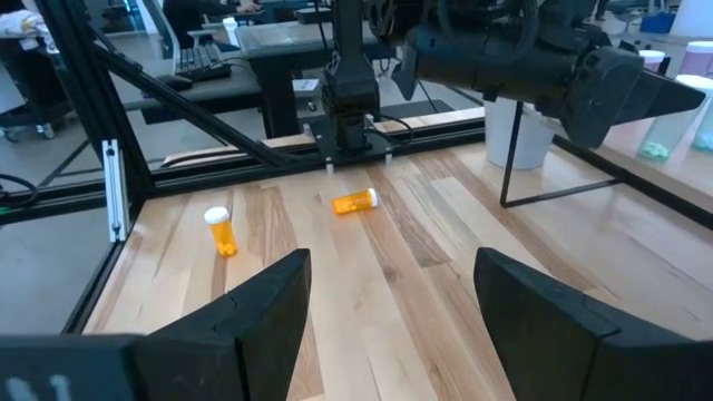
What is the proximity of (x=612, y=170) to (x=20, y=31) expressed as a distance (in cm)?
426.3

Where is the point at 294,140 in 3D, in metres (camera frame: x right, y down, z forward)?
(-0.136, -0.126, 0.742)

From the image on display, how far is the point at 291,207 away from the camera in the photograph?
0.544 metres

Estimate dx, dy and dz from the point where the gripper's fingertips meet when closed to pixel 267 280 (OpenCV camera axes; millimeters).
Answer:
(-32, -1, -28)

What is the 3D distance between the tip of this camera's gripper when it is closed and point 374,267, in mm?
317

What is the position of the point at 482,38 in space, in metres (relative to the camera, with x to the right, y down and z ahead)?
(0.089, -0.119, 0.261)

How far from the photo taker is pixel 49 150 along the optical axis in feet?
9.681

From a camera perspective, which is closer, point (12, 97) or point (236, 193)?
point (236, 193)

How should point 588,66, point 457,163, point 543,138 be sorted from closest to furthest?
1. point 588,66
2. point 543,138
3. point 457,163

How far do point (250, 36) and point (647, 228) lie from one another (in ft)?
3.542

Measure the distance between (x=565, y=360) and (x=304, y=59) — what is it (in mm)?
968

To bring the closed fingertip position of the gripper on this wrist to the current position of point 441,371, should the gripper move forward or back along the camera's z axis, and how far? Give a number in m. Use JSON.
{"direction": "forward", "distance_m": 0.198}

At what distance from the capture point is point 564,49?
256 mm

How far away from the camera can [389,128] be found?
0.775m

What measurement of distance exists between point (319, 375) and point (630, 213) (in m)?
0.450

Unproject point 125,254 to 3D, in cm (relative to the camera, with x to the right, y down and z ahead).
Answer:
(-31.3, 7.0, 47.3)

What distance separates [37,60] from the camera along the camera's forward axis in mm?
3125

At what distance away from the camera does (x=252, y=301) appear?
0.070 m

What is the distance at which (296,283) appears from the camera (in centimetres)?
8.8

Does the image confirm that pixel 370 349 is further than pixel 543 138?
No

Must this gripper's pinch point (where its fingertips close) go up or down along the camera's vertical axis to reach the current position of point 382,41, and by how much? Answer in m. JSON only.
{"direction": "up", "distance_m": 0.166}

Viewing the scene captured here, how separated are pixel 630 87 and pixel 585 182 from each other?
1.294 feet

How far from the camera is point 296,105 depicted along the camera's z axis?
1.054 m

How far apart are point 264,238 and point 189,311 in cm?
13.2

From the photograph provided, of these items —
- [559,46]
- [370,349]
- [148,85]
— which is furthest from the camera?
[148,85]

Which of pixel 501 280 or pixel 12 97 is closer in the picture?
pixel 501 280

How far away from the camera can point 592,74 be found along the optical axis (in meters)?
0.211
